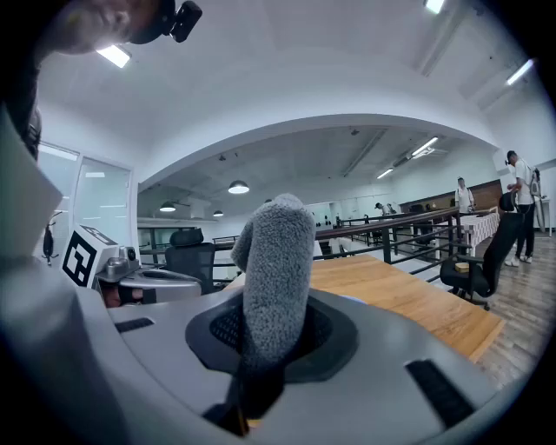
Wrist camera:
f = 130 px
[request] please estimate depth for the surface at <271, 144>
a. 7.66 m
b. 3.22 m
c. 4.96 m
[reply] b
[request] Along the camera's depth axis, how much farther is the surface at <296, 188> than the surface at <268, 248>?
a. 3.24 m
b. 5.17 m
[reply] b
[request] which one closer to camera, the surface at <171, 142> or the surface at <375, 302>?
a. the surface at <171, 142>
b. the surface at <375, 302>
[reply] b
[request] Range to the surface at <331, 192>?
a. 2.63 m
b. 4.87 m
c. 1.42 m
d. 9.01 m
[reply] b
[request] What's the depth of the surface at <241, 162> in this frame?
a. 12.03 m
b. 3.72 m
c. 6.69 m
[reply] b
